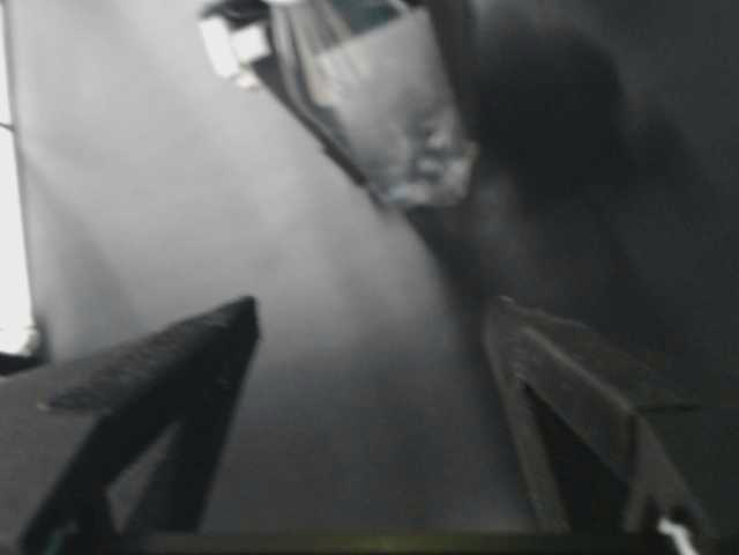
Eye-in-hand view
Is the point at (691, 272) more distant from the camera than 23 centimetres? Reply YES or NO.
YES
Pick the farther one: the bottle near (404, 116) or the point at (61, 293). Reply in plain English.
It would be the point at (61, 293).
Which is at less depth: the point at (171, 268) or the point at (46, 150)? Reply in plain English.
The point at (171, 268) is nearer the lens.
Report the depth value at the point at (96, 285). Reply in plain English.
The depth is 52.3 centimetres.
